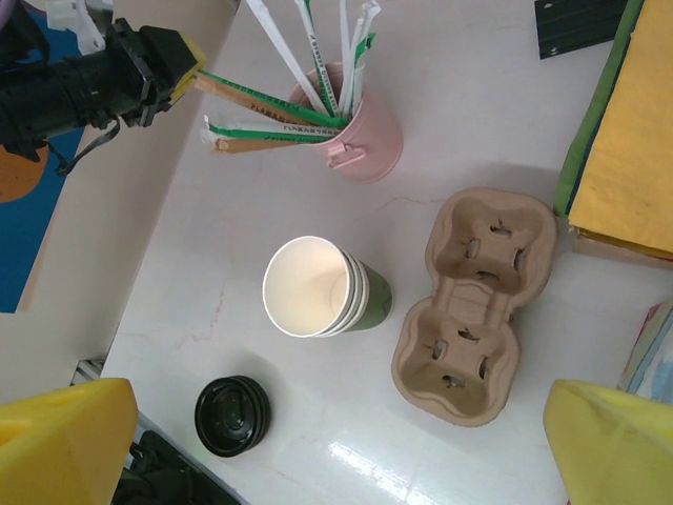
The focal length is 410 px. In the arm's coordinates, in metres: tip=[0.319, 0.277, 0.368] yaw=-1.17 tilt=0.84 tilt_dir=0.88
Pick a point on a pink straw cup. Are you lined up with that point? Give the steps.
Pink straw cup: pixel (363, 130)
Going straight down, the gripper lands at: (499, 371)
Offset right in the image ≈ -0.105 m
Offset up in the image ≈ 0.234 m
Image right, in the arm's axes = (cos(yaw), sin(yaw)) = (cos(-1.17), sin(-1.17)) = (0.390, -0.921)
Image up, in the arm's axes = (-sin(yaw), cos(yaw)) = (0.921, 0.390)
Move = offset right × image right + offset up × image up = -0.105 × (0.390, -0.921) + 0.234 × (0.921, 0.390) = (0.175, 0.188) m
Target = tip + move = (0.319, 0.277) + (0.175, 0.188) = (0.494, 0.465) m
Distance to move = √(0.175² + 0.188²) = 0.257 m
Lined up (within 0.02 m)? 0.257 ≥ 0.02, so no
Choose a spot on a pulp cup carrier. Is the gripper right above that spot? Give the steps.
Pulp cup carrier: pixel (473, 305)
Going straight down, the gripper lands at: (499, 371)
Offset right in the image ≈ -0.017 m
Offset up in the image ≈ 0.056 m
Image right, in the arm's axes = (cos(yaw), sin(yaw)) = (cos(-1.17), sin(-1.17)) = (0.390, -0.921)
Image up, in the arm's axes = (-sin(yaw), cos(yaw)) = (0.921, 0.390)
Move = offset right × image right + offset up × image up = -0.017 × (0.390, -0.921) + 0.056 × (0.921, 0.390) = (0.045, 0.037) m
Target = tip + move = (0.319, 0.277) + (0.045, 0.037) = (0.364, 0.314) m
Distance to move = √(0.045² + 0.037²) = 0.058 m
Lined up (within 0.02 m)? 0.058 ≥ 0.02, so no
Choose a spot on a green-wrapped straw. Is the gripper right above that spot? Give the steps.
Green-wrapped straw: pixel (253, 95)
Going straight down, the gripper lands at: (499, 371)
Offset right in the image ≈ -0.204 m
Offset up in the image ≈ 0.275 m
Image right, in the arm's axes = (cos(yaw), sin(yaw)) = (cos(-1.17), sin(-1.17)) = (0.390, -0.921)
Image up, in the arm's axes = (-sin(yaw), cos(yaw)) = (0.921, 0.390)
Move = offset right × image right + offset up × image up = -0.204 × (0.390, -0.921) + 0.275 × (0.921, 0.390) = (0.174, 0.295) m
Target = tip + move = (0.319, 0.277) + (0.174, 0.295) = (0.493, 0.572) m
Distance to move = √(0.174² + 0.295²) = 0.342 m
Lined up (within 0.02 m)? 0.342 ≥ 0.02, so no
